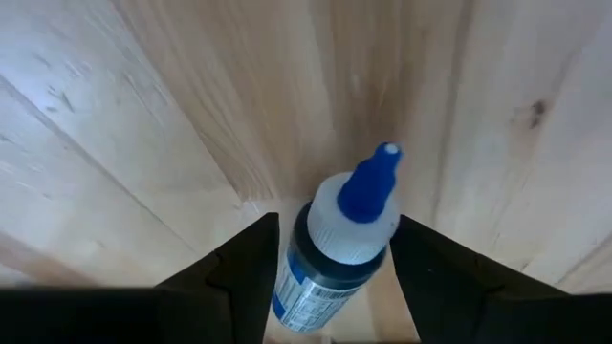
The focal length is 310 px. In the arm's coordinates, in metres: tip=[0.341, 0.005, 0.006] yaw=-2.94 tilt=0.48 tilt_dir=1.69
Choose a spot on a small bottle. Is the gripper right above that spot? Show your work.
Small bottle: pixel (335, 239)
Where the gripper would land: (336, 226)
Error right in the picture ≈ -0.003 m
Error up in the picture ≈ 0.017 m (measured in the arm's xy plane; from this camera angle, the point appears below the landing spot)
Picture right, in the arm's axes = (cos(yaw), sin(yaw)) = (cos(-2.94), sin(-2.94)) = (-0.980, -0.200)
Picture up, in the arm's axes = (-sin(yaw), cos(yaw)) = (0.200, -0.980)
Move = error right * picture right + error up * picture up = -0.003 * (-0.980, -0.200) + 0.017 * (0.200, -0.980) = (0.006, -0.016) m
Goal = tip + move = (0.341, 0.005) + (0.006, -0.016) = (0.347, -0.011) m
Distance to move = sqrt(0.006^2 + (-0.016)^2) = 0.017 m
Lined up (within 0.02 m)? 0.017 < 0.02, so yes
